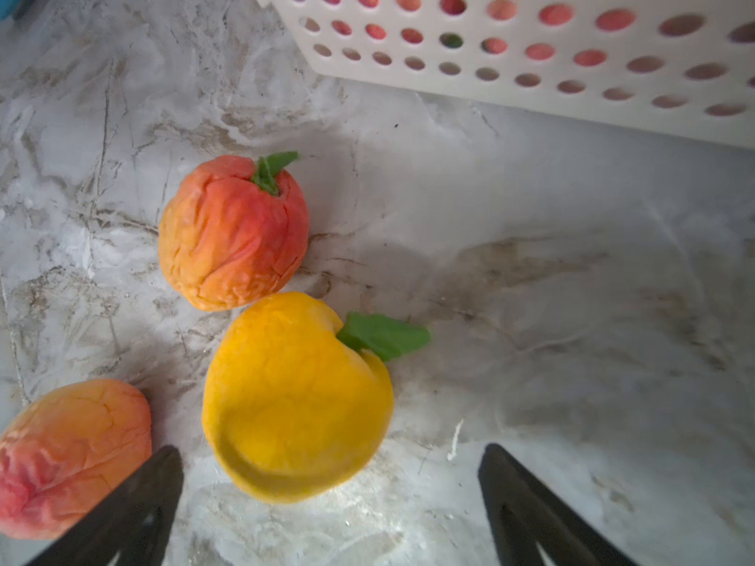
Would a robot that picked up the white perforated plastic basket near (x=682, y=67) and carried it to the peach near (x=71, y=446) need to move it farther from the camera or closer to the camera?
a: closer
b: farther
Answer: b
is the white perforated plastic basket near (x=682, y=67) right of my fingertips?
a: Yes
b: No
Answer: a
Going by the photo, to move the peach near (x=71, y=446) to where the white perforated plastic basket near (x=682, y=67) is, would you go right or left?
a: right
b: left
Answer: a
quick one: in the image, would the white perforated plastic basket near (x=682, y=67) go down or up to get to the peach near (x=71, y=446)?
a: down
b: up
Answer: a
